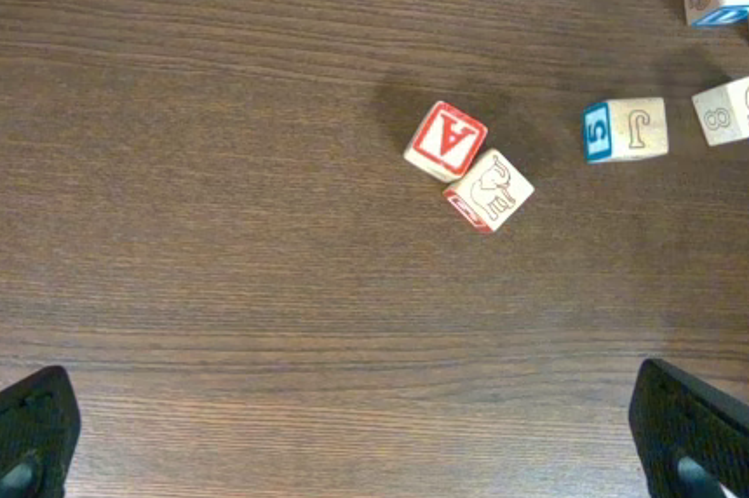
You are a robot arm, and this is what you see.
Query: Check whether the red-edged block near <445, 147> sits less than 50 cm away from the jaw tips.
Result: yes
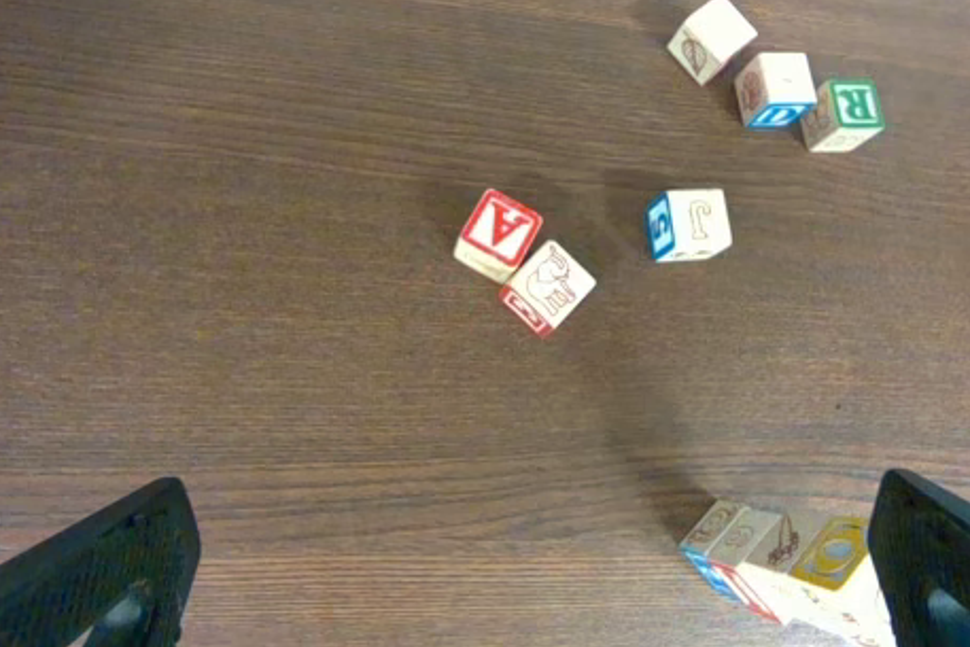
Query: Check whether the block near <714, 35> sits less than 20 cm away from the jaw tips.
Result: no
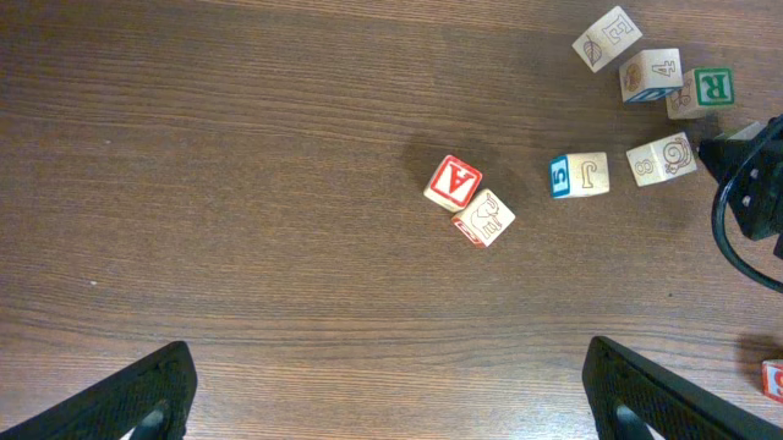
Query: Check whether the red-edged block near <453, 185> sits less than 9.4 cm away from the jaw tips.
Result: no
